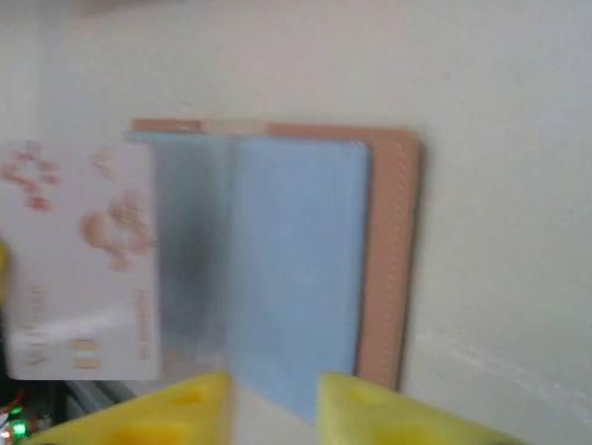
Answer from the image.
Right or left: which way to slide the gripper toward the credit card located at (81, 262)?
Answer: Left.
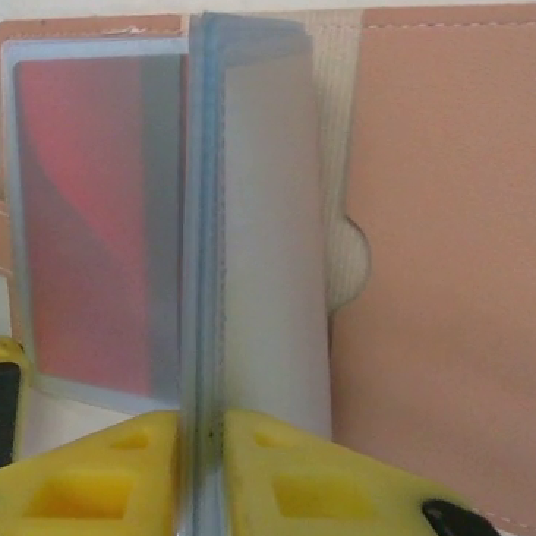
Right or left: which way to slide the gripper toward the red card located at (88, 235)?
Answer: Left.
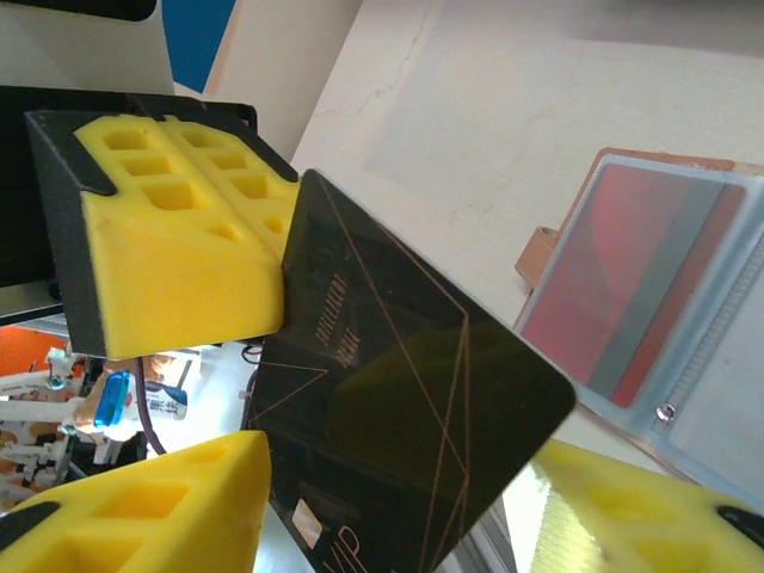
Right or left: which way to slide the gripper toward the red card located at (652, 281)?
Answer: Right.
